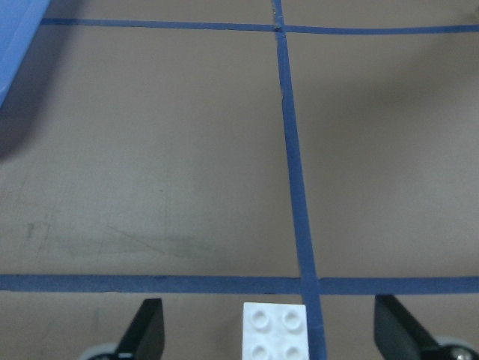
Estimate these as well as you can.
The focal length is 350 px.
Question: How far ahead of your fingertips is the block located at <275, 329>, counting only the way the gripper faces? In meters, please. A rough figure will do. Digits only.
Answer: 0.01

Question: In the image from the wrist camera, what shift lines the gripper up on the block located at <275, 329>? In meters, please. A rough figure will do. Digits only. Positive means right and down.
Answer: [0.01, 0.02]

